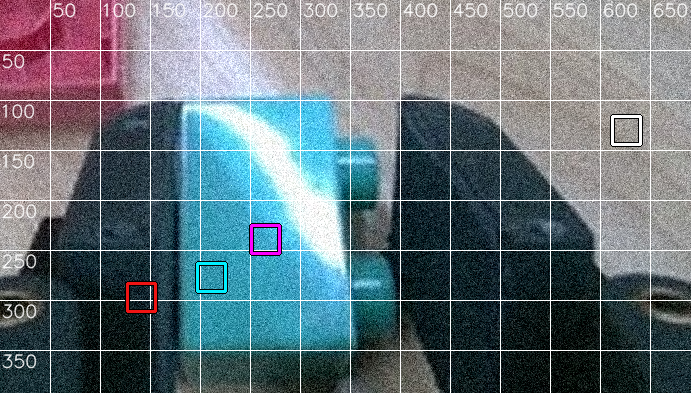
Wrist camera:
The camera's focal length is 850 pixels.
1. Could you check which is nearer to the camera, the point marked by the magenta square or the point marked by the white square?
the point marked by the magenta square
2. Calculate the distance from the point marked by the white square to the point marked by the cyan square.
7.1 cm
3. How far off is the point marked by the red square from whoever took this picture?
7.0 cm
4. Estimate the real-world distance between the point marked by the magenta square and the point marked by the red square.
1.8 cm
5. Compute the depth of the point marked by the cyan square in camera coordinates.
8.2 cm
